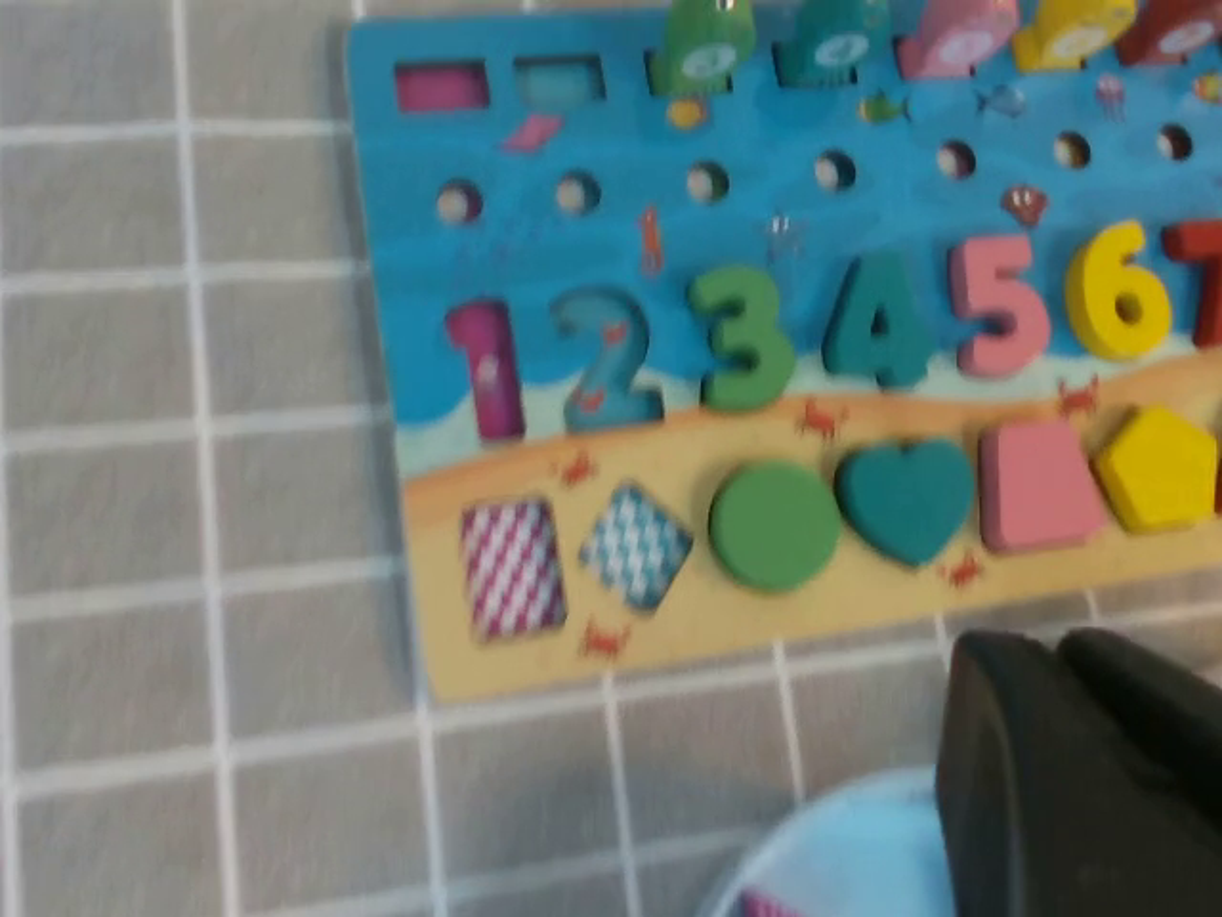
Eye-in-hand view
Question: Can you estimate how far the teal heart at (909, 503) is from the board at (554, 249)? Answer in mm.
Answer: 118

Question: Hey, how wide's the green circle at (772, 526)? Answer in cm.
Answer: 3.5

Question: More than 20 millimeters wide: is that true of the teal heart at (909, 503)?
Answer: yes

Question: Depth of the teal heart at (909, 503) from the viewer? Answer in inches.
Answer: 12.3

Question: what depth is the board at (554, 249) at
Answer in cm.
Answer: 31.6

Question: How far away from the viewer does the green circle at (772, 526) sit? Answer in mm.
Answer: 305

